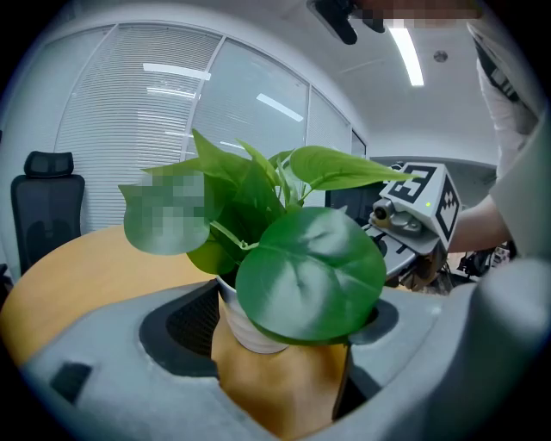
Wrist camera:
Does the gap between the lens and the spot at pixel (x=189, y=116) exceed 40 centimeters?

yes

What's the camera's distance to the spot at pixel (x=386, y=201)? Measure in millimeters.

That's 134 millimeters.

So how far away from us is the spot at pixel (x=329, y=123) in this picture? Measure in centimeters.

The spot at pixel (x=329, y=123) sits about 152.8 centimeters away.

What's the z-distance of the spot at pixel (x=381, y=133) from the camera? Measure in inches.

That's 90.4 inches.

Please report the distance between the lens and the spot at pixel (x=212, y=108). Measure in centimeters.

I'd say 73.0 centimeters.

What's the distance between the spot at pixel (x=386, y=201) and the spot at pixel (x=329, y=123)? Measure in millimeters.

Roughly 2009 millimeters.

